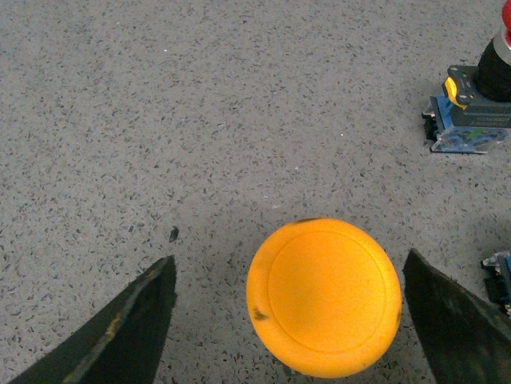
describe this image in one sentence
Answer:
Two dark gripper fingers sit on either side of a round orange disc-like object on a speckled grey surface, with small dark electronic-looking parts at the right edge, one with a red top.
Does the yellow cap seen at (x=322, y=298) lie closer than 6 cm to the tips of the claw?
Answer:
Yes.
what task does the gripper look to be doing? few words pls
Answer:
Picking up a round object
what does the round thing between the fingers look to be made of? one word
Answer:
Plastic
